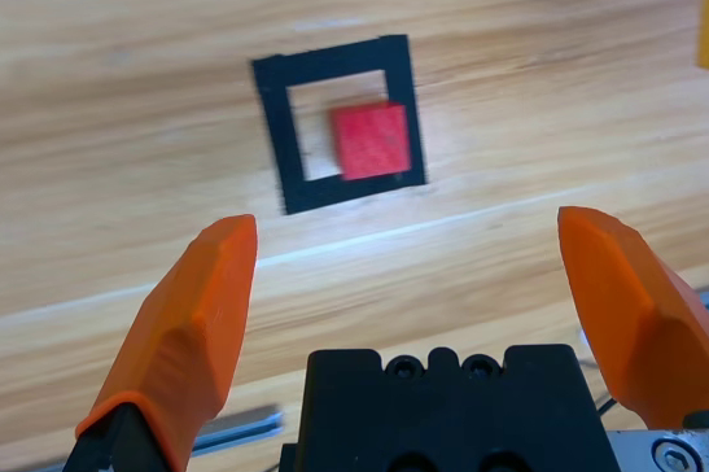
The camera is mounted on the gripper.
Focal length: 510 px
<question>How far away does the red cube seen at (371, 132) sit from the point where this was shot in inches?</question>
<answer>12.2 in</answer>
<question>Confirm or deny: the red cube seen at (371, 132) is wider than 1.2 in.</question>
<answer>Yes</answer>
